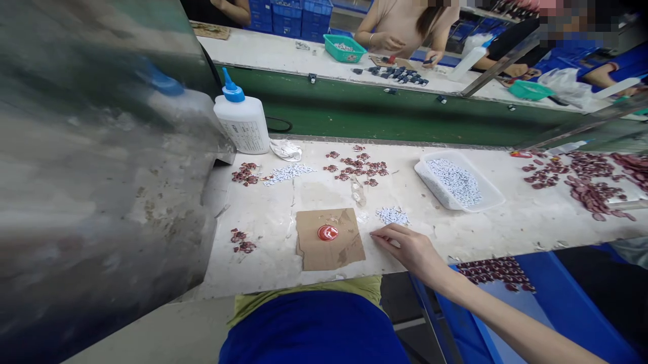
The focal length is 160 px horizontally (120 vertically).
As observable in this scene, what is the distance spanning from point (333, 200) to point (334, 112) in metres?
0.400

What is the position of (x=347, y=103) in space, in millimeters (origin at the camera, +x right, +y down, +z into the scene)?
(97, -380, 565)

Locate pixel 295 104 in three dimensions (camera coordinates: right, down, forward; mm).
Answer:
(-81, -333, 505)

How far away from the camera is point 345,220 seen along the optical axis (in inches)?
13.23

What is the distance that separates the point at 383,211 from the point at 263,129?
1.140 ft

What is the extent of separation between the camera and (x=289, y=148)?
1.187 feet

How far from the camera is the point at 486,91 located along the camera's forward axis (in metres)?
0.831

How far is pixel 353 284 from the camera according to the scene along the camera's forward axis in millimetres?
412

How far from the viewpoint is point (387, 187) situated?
404 mm

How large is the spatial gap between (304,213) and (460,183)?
16.65 inches

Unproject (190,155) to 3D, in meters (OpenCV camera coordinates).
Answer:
(-0.163, -0.046, 0.196)

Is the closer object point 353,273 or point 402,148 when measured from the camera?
point 353,273

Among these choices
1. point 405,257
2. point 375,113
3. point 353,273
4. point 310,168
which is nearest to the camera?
point 405,257

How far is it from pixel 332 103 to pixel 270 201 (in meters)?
0.490

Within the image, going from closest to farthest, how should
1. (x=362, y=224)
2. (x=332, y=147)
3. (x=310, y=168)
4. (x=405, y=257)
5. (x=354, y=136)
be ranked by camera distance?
(x=405, y=257) → (x=362, y=224) → (x=310, y=168) → (x=332, y=147) → (x=354, y=136)

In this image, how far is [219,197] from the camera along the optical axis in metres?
0.315

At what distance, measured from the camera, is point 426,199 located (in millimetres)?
409

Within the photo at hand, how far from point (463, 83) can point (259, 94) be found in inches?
41.54

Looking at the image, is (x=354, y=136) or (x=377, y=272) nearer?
(x=377, y=272)

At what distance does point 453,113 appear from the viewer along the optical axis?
69.8 cm

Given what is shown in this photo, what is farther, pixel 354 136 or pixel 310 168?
pixel 354 136

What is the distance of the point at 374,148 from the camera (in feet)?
1.500

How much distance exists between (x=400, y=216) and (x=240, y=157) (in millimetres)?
414
